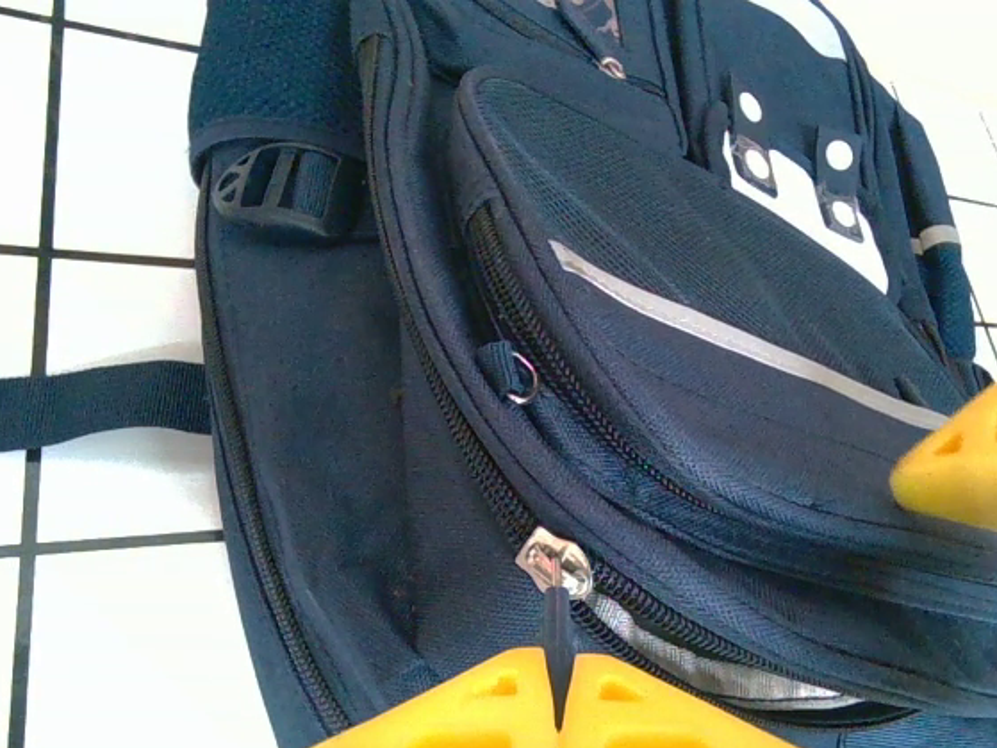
Question: Suppose the image is a map with north at the top. Is the dark zip seen at 330,713 north of the black buckle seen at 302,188?
Answer: no

Question: Would turning the camera left swing it away from or toward the black buckle?
Answer: toward

